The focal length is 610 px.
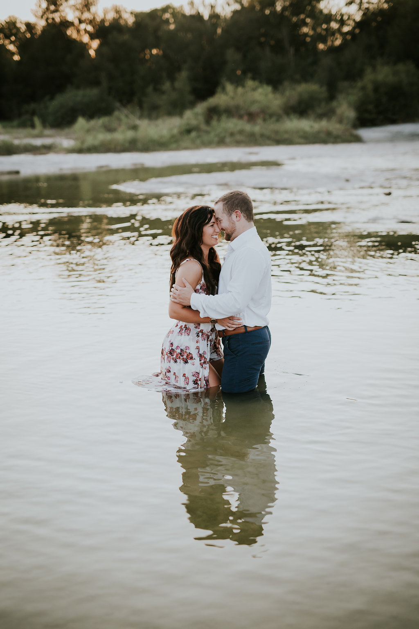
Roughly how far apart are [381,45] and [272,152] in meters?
32.1

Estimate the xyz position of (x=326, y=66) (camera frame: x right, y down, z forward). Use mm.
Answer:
(8774, -18512, 45719)

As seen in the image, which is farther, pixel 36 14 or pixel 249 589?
pixel 36 14

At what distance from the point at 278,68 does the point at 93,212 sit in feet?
132

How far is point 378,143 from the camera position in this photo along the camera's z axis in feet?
99.0

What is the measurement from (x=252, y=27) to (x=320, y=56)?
322 inches

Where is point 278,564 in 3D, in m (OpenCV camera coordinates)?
(0.32, 1.16, 2.84)

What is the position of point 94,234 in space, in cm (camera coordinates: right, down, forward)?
(-232, -162, 1233)

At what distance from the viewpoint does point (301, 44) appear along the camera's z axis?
187ft

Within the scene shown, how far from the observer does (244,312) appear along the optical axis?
4582 mm

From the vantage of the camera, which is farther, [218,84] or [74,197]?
[218,84]

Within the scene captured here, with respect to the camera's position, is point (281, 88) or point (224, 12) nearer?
point (281, 88)

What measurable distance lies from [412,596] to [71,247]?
31.3 ft

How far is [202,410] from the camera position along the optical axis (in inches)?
182

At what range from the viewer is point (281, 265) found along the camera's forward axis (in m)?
9.20

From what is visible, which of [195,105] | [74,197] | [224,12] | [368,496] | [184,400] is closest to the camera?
[368,496]

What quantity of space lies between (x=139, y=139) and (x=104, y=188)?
43.1ft

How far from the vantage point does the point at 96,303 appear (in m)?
7.49

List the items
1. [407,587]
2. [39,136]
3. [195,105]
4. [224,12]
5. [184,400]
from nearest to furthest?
[407,587]
[184,400]
[39,136]
[195,105]
[224,12]

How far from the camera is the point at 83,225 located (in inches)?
526

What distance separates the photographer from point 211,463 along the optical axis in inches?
151

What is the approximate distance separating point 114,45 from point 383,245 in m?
53.1

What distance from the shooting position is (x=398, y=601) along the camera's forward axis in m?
2.60
